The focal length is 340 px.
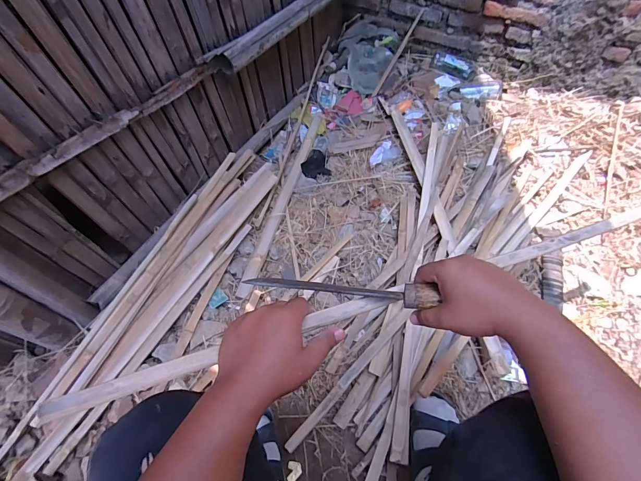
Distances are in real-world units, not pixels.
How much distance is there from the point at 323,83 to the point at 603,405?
4.374 ft

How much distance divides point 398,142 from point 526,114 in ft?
1.646

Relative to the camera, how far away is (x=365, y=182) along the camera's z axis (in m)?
1.070

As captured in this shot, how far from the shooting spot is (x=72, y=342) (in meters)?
0.758

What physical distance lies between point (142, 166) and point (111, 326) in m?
0.390

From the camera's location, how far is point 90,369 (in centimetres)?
70.6

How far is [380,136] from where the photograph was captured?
3.829 ft

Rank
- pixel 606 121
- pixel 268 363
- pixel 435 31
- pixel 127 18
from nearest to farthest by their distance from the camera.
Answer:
pixel 268 363 → pixel 127 18 → pixel 606 121 → pixel 435 31

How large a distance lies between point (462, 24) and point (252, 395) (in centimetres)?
155.4

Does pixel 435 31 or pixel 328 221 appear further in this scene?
pixel 435 31

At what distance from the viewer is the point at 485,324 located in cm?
33.9

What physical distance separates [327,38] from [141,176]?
0.985 m

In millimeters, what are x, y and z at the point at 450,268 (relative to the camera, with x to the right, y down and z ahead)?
(145, 32, 376)

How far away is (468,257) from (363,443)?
499mm

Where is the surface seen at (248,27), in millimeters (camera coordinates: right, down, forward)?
(-213, -633, 1000)

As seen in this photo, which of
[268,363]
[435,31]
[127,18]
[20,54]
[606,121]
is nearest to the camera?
[268,363]

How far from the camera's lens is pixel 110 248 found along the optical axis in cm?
94.7

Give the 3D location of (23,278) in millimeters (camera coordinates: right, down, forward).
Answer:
(-574, 73, 649)

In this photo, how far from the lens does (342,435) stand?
705 millimetres

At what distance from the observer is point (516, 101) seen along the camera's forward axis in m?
1.260

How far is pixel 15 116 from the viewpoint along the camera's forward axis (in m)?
0.603

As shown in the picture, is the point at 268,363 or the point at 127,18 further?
the point at 127,18

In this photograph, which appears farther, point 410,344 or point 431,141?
point 431,141
